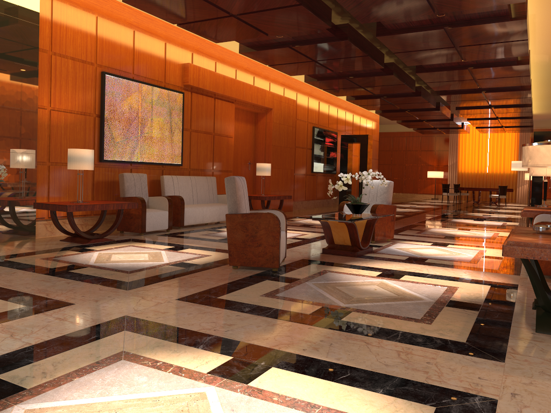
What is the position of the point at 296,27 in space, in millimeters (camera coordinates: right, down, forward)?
(320, -2466, 7357)

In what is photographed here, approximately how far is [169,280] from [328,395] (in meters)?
2.49

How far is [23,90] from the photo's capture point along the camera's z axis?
6.48 m

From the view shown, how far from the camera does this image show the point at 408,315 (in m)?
3.42

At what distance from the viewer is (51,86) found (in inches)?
272

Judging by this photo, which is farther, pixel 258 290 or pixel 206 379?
pixel 258 290

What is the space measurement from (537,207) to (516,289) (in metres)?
3.65

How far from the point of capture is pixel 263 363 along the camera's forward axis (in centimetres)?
247

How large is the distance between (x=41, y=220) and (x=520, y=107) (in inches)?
532

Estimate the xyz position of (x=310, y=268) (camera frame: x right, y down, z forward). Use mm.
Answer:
(371, 868, 5093)

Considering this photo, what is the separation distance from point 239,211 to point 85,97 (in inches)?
154

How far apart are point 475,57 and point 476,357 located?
7.49m

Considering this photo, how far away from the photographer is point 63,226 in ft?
23.6

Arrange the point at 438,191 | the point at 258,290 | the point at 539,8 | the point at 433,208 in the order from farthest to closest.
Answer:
the point at 438,191 > the point at 433,208 > the point at 539,8 > the point at 258,290

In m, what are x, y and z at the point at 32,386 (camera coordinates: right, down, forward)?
(-1.09, 0.89, 2.13)

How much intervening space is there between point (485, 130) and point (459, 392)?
2083cm

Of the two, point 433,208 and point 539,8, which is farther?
point 433,208

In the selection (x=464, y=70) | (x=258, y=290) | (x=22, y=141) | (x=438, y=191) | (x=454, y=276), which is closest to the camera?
(x=258, y=290)

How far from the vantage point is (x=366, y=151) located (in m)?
16.2

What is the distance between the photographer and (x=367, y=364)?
249 centimetres

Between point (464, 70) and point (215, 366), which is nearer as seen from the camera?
point (215, 366)

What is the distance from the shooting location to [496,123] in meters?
18.4

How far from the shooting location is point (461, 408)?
204 centimetres
